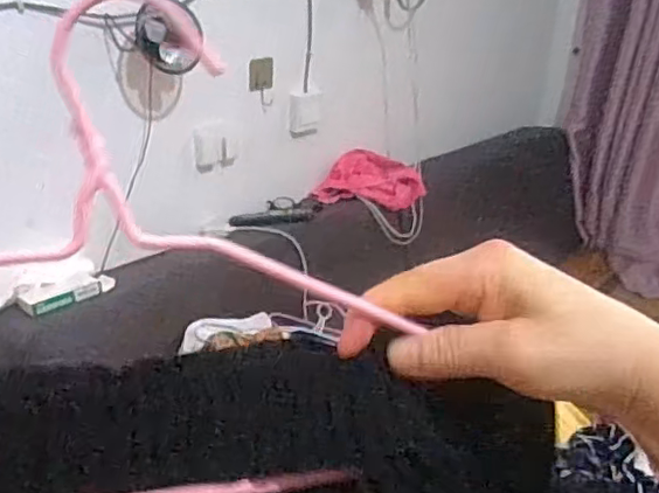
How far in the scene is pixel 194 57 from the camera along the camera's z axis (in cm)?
124.2

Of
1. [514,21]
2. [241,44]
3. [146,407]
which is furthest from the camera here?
[514,21]

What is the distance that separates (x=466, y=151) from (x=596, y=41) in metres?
0.585

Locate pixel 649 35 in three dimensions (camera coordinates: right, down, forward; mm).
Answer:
(961, -635, 2096)

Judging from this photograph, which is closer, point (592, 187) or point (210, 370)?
point (210, 370)

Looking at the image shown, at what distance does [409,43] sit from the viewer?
1838mm

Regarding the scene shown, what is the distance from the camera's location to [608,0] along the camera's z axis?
2.208 metres

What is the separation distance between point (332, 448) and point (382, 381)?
15.2 cm

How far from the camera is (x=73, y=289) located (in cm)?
122.1

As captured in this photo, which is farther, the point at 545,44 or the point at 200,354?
the point at 545,44

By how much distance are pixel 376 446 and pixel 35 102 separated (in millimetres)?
841

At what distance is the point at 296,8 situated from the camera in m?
1.530

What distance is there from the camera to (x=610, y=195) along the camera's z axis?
2.268m

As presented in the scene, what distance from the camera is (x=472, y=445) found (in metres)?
1.154

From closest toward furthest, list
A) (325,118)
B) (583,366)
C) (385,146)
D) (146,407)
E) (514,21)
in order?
(583,366), (146,407), (325,118), (385,146), (514,21)

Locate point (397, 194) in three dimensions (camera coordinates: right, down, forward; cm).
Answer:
(17.3, -13.2, 176.5)

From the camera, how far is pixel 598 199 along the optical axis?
232.1 cm

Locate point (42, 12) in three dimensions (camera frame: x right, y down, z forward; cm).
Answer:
(-47.7, -39.0, 114.0)

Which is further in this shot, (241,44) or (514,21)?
(514,21)

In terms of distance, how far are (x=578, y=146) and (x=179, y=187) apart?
146.0 centimetres

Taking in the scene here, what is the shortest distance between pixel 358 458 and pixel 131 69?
0.813 m

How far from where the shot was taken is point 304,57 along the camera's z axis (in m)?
1.611

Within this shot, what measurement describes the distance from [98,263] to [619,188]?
1661 mm
